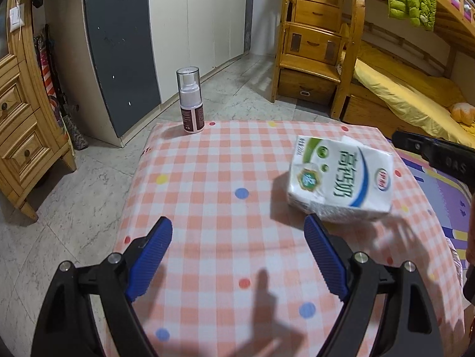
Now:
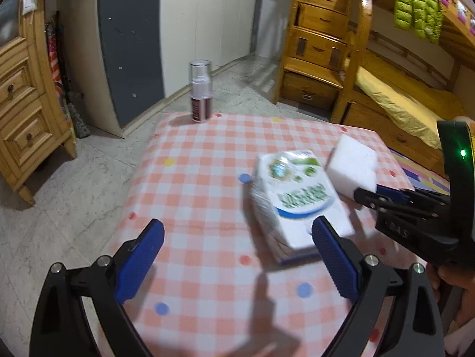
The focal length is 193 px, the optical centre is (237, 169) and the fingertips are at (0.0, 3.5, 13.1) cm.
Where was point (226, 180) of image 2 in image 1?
[222, 194]
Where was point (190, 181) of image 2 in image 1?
[183, 200]
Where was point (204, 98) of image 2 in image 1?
[194, 107]
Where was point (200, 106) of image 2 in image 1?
[191, 116]
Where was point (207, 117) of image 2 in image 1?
[199, 127]
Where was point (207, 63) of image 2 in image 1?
[195, 70]
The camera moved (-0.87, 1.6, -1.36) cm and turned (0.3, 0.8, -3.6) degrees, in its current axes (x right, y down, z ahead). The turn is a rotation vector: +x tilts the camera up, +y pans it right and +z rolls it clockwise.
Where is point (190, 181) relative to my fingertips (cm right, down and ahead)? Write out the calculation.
In image 1: (183, 200)
Lens distortion: small
Without the rotation = (183, 200) rotated by (-0.3, -0.8, 3.6) degrees = (178, 198)
Disparity in y = 198 - 181 = 17 px
Pixels from centre = 198 - 169 = 29 px
Depth = (focal length · move down - pixels from centre · move ahead) / disparity = (193 · 1.6 - 29 · (-1.36)) / 17 = (308.8 - (-39.44)) / 17 = 348.24 / 17 = 20.5 cm
Right of the camera ≈ -5.2 cm
Down from the camera ≈ 1.3 cm
Offset = (right, down, depth) - fingertips = (-5.2, 1.3, 20.5) - (0.0, 3.5, 13.1) = (-5.2, -2.2, 7.4) cm
Is that point where the fingertips would close? no
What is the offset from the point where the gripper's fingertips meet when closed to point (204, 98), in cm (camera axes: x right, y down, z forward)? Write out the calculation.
In image 1: (194, 107)
Lens distortion: small
Without the rotation = (194, 107) rotated by (-0.3, -0.8, 3.6) degrees = (195, 105)
Disparity in x = 195 - 204 = -9 px, too small to triangulate
Depth ≈ 26.9 cm
Right of the camera ≈ -4.9 cm
Down from the camera ≈ -10.5 cm
Offset = (right, down, depth) - fingertips = (-4.9, -10.5, 26.9) - (0.0, 3.5, 13.1) = (-4.9, -14.0, 13.8) cm
Is that point where the fingertips would close? no
